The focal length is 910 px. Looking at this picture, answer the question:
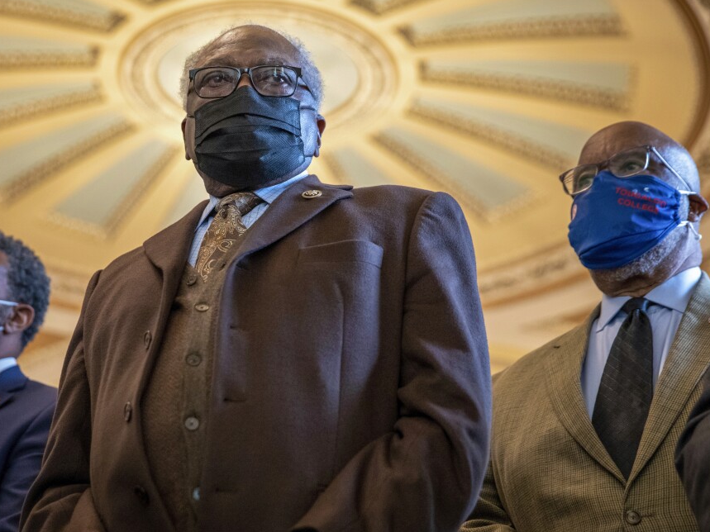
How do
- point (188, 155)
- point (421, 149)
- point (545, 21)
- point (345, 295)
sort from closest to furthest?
point (345, 295) → point (188, 155) → point (545, 21) → point (421, 149)

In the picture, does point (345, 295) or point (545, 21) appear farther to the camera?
point (545, 21)

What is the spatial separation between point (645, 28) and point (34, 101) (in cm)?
607

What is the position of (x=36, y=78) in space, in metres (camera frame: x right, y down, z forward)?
(-3.19, -1.88, 9.08)

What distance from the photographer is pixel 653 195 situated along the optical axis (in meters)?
3.16

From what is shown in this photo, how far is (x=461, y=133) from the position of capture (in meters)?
9.64

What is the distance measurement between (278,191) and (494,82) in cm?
701

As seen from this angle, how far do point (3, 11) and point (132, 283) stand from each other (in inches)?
273

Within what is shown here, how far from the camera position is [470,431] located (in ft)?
5.62

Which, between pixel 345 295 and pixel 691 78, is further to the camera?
pixel 691 78

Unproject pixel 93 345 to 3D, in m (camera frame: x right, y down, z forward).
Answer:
(-0.62, 0.19, 2.14)

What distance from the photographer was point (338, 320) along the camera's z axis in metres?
1.84

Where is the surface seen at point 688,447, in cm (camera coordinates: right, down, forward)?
(76, 42, 208)

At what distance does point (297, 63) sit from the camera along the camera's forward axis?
7.76 ft

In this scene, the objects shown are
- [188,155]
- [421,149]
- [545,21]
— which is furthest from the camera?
[421,149]

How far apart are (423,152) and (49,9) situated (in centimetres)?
416

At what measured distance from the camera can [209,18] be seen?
8563mm

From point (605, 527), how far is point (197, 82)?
5.14 feet

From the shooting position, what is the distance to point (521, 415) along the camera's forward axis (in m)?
2.91

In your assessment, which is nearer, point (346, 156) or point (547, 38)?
point (547, 38)

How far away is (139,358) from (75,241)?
9680 millimetres

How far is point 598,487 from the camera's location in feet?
8.05

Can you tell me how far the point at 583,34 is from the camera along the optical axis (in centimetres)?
806
